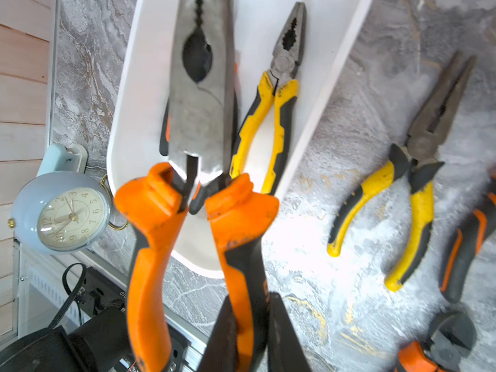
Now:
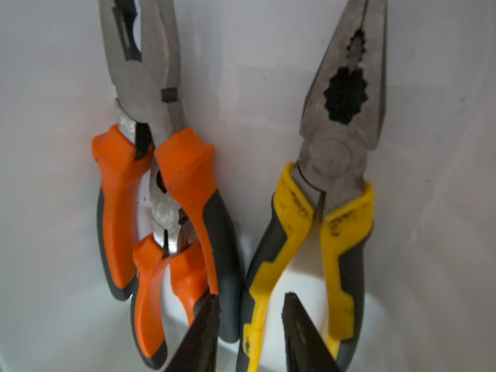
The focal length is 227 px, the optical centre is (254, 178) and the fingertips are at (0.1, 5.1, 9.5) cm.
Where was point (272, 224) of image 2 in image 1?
[256, 98]
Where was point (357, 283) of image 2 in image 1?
[287, 121]
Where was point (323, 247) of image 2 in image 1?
[275, 103]
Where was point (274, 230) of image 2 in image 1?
[256, 100]
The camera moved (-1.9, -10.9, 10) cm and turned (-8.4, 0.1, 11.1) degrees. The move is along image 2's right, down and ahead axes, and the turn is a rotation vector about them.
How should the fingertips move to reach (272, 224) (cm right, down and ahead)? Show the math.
In image 1: (256, 98)
Lens distortion: small, but non-square pixels can throw off triangulation
Depth by eye ≈ 8.5 cm
Right of the camera = (x − centre x) × depth / focal length = (272 − 254) × 8.5 / 227 = 0.7 cm
Down from the camera = (y − centre y) × depth / focal length = (224 − 178) × 8.5 / 227 = 1.7 cm
Offset = (right, down, depth) − fingertips = (0.7, 1.7, 8.5) − (0.1, 5.1, 9.5) = (0.6, -3.4, -1.0) cm
If I closed now, would that point be between the fingertips? no
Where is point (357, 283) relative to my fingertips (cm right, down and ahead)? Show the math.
In image 1: (287, 121)
Lens distortion: small, but non-square pixels can throw off triangulation
Depth by eye ≈ 8.1 cm
Right of the camera ≈ 3.7 cm
Down from the camera ≈ 3.5 cm
Offset = (right, down, depth) − fingertips = (3.7, 3.5, 8.1) − (0.1, 5.1, 9.5) = (3.6, -1.6, -1.4) cm
If I closed now, would that point be between the fingertips? no
